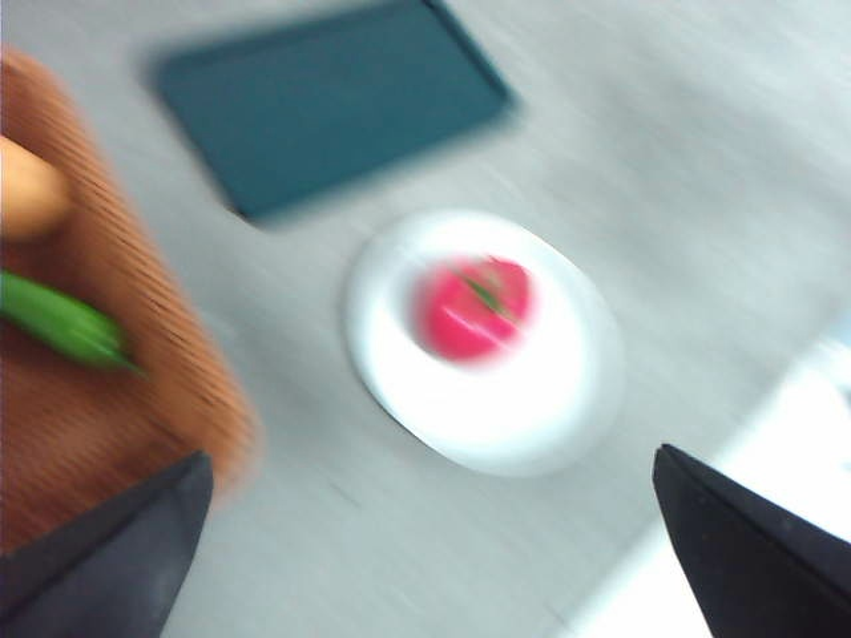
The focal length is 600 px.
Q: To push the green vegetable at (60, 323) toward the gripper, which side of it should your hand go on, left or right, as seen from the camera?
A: left
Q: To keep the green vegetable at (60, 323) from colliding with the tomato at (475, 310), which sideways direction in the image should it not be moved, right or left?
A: right
